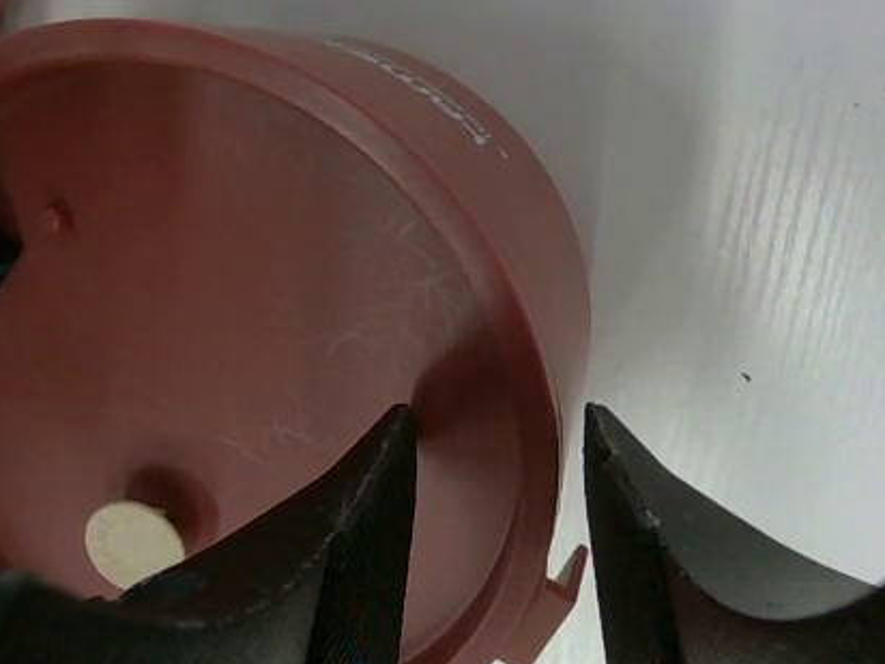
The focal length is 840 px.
* **end effector advance needed to reach the red lid seen at (x=288, y=235):** 2.5cm
* **TCP lateral offset to the red lid seen at (x=288, y=235):** left: 3.6cm
